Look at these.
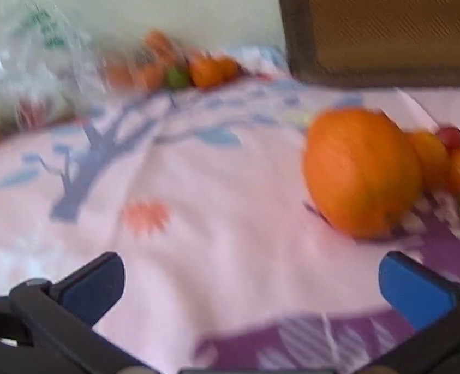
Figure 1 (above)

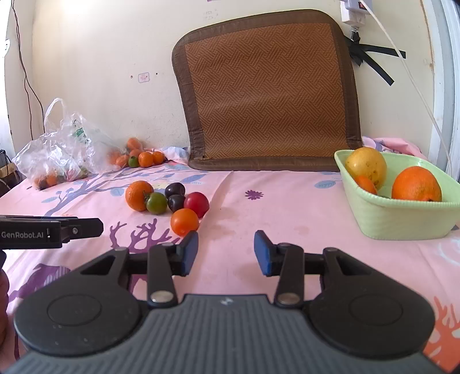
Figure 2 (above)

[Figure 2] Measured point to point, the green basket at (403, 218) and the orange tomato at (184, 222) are 8.4 inches apart.
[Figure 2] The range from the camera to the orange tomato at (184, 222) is 8.2 inches.
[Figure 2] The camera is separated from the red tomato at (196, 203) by 9.5 inches.
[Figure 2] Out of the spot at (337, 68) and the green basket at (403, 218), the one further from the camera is the spot at (337, 68).
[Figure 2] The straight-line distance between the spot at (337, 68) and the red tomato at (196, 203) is 15.2 inches.
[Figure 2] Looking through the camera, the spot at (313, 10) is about 12.3 inches away.
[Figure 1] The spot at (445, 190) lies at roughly 9.5 inches from the camera.
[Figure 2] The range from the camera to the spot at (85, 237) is 6.4 inches.
